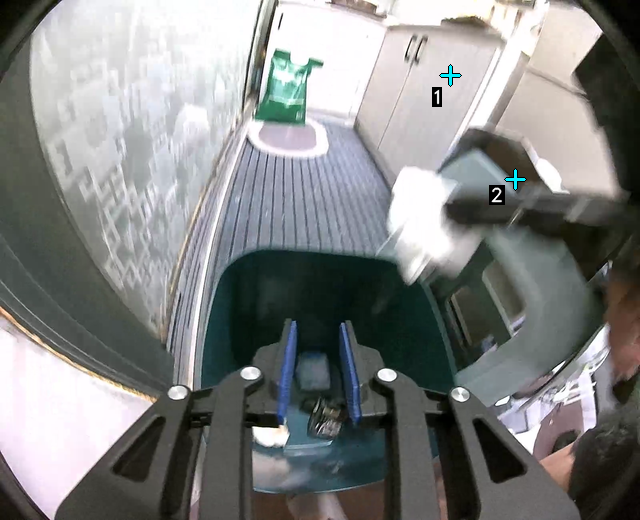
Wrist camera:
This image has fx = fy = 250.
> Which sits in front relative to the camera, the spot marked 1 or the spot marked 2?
spot marked 2
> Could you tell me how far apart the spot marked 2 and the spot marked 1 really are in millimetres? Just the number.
627
